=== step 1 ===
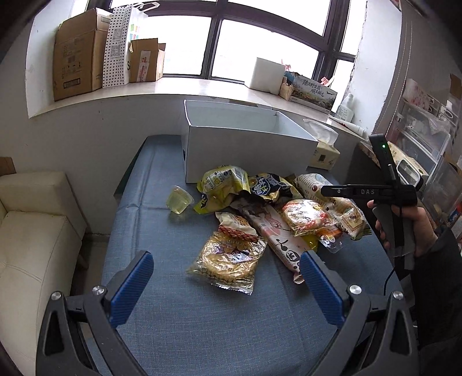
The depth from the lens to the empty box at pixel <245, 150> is 0.327 m.
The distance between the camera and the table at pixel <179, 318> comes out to 0.171 m.
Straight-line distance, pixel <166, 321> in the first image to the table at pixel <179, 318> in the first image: 0.016 m.
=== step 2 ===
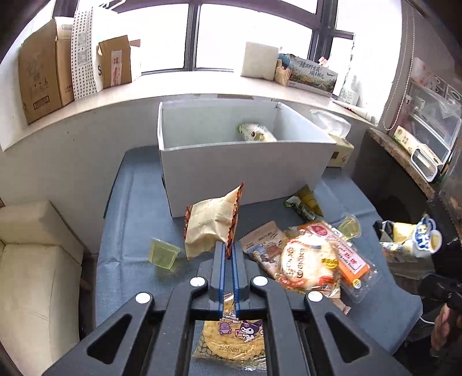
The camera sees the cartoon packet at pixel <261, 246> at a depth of 0.228 m.
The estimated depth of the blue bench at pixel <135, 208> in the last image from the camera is 0.274 m.
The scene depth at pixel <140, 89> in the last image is 0.383 m.
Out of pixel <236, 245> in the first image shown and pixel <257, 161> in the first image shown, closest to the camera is pixel <236, 245> in the first image shown.
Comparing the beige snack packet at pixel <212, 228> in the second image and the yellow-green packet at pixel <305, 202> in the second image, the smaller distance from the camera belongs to the beige snack packet.
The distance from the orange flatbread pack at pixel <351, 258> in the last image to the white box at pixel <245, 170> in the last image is 0.200 m.
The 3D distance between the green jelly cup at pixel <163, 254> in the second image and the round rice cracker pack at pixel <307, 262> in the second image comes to 0.177 m.
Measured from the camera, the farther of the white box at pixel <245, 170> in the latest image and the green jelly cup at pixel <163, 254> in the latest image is the white box.
